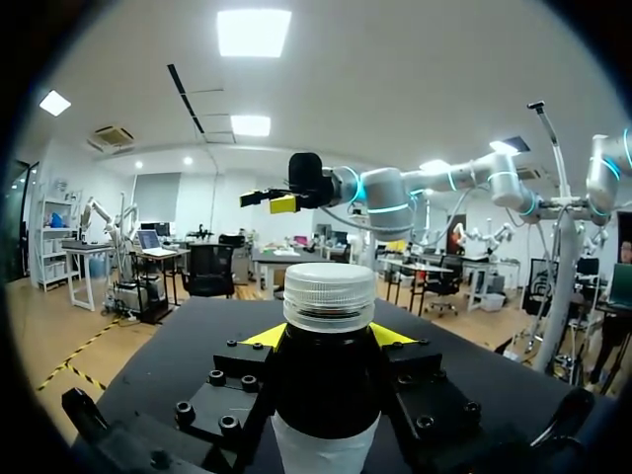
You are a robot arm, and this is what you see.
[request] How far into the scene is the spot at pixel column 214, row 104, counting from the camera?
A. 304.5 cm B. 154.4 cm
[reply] B
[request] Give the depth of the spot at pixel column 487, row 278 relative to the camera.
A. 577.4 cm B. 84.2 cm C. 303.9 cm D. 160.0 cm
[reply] C
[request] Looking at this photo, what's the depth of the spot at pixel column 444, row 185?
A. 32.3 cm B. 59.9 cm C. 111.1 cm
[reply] B
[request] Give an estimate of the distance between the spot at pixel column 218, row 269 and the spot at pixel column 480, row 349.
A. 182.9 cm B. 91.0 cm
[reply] A
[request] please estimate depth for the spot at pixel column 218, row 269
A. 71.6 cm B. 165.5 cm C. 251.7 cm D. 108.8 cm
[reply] B
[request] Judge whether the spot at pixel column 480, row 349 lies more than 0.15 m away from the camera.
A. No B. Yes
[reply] B
